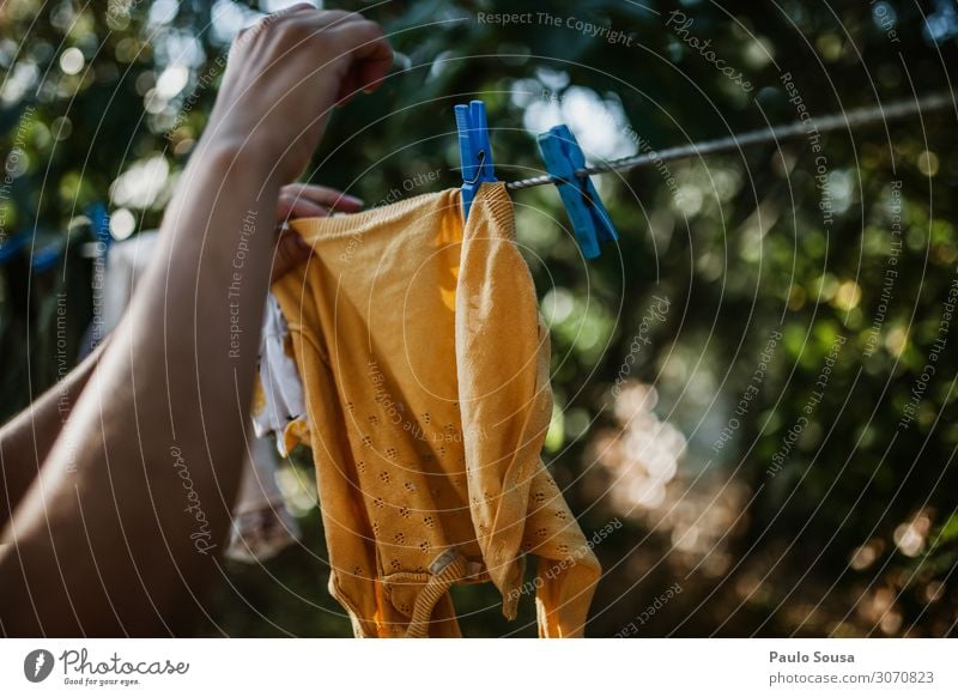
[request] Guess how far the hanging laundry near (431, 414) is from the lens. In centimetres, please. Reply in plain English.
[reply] The estimated depth of the hanging laundry near (431, 414) from the camera is 82.3 centimetres.
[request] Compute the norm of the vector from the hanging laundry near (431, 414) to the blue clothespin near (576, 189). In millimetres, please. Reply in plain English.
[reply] Going straight from the hanging laundry near (431, 414) to the blue clothespin near (576, 189) covers 156 millimetres.
